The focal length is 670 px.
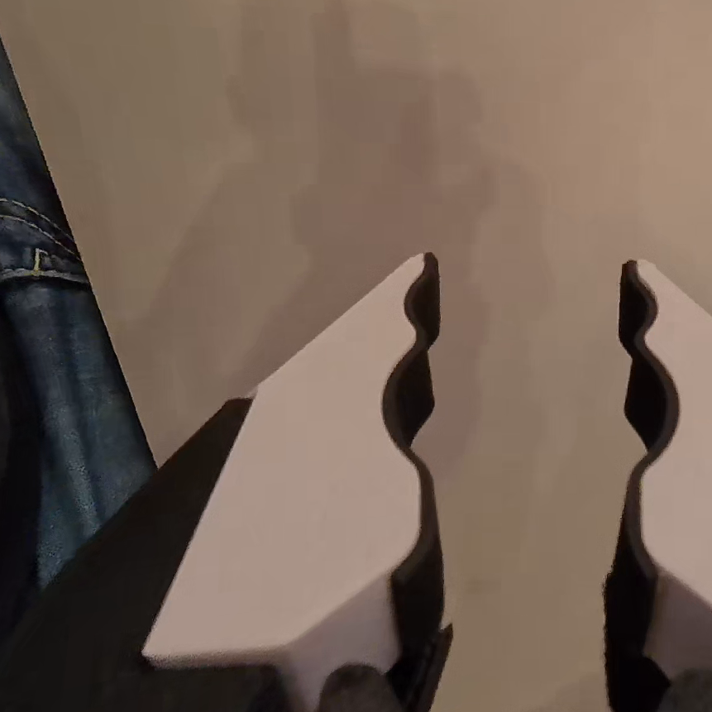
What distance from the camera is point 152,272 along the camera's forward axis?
326mm

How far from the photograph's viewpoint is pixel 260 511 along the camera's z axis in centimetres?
8.2

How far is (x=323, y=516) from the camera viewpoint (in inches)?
3.14

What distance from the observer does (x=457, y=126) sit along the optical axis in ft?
0.986

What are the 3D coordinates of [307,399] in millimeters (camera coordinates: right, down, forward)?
(-5, 6, 98)

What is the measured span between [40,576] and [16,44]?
0.843 ft

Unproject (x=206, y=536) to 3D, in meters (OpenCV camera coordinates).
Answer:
(-0.015, 0.020, 0.080)

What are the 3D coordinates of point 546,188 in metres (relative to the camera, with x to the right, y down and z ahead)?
(0.085, -0.074, 0.281)

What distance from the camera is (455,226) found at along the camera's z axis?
0.289 meters

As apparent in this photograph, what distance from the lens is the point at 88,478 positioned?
32.0 centimetres

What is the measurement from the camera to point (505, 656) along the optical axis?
0.243 metres

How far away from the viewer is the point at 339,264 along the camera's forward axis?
0.988 ft

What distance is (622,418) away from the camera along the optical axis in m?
0.248
